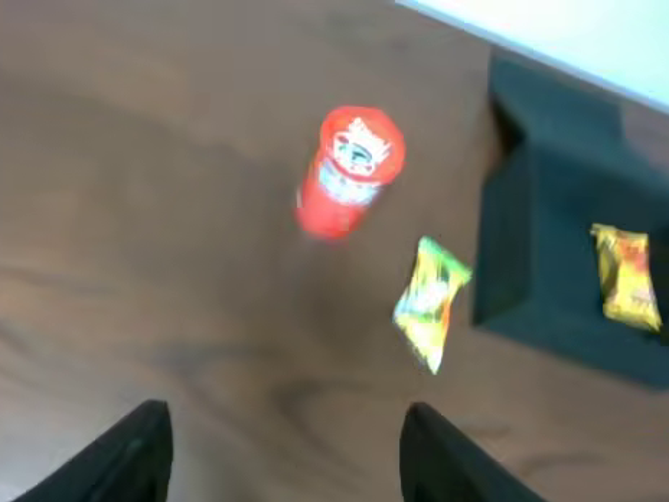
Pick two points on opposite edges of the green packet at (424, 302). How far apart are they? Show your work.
Actual size ≈ 5.0 cm
Edge pixels: (400, 294), (451, 312)
Size in pixels = √((451 − 400)² + (312 − 294)²) = 54 px
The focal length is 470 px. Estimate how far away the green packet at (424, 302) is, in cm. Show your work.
Depth = focal length × actual size ÷ size in pixels = 470 × 5.0 ÷ 54 = 43.5 cm
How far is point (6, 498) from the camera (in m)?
0.310
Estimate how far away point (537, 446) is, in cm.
40.6
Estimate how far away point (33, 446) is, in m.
0.326
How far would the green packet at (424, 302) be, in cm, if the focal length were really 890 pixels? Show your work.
Depth = focal length × actual size ÷ size in pixels = 890 × 5.0 ÷ 54 = 82.4 cm
